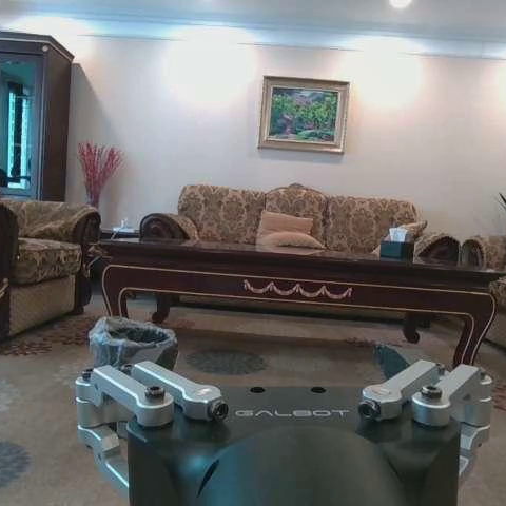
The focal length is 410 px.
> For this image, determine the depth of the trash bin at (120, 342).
Roughly 1132 millimeters.
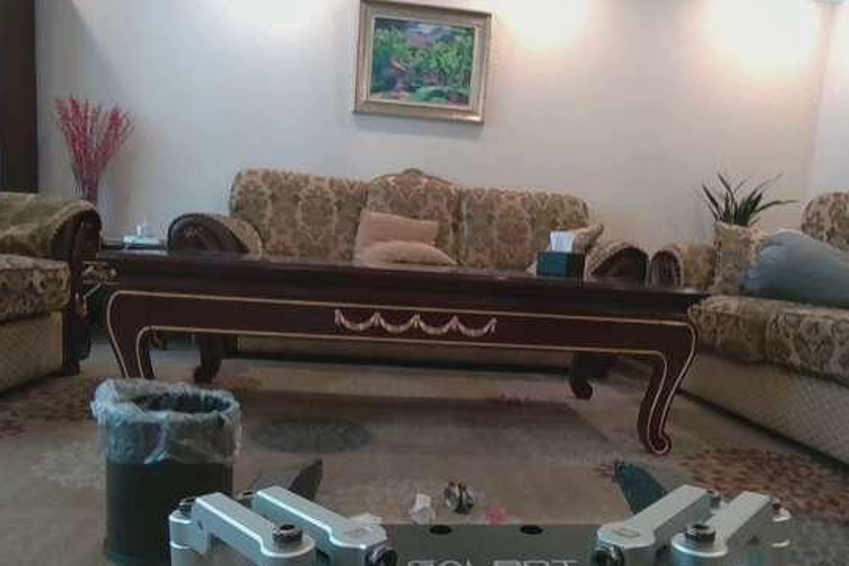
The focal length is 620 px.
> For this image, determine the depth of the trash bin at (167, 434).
Roughly 1015 millimeters.
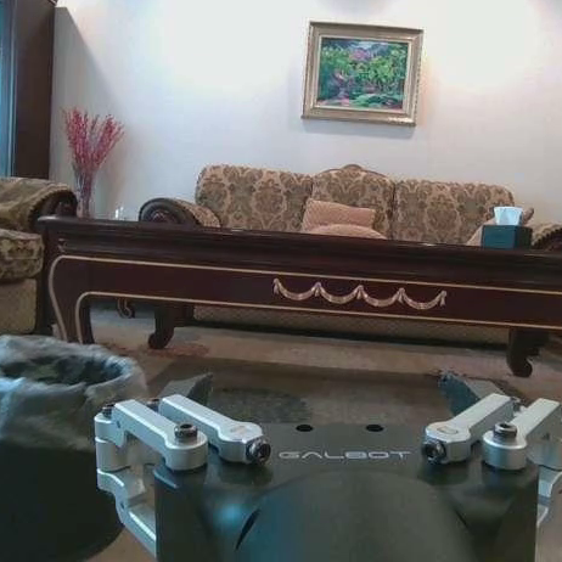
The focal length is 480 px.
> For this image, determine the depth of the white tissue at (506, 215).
Roughly 1617 millimeters.
